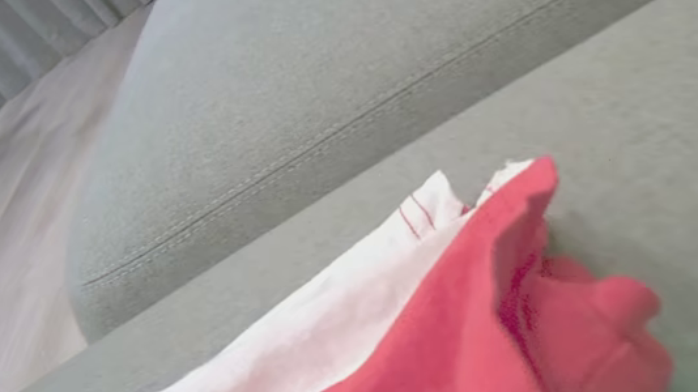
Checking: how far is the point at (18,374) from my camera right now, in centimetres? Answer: 127.8 centimeters
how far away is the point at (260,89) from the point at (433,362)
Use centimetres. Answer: 36.4 centimeters
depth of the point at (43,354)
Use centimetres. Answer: 127.8 centimeters
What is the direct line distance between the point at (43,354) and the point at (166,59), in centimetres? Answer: 86.6 centimeters
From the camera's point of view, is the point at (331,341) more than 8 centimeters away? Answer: yes
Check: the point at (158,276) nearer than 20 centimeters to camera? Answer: no
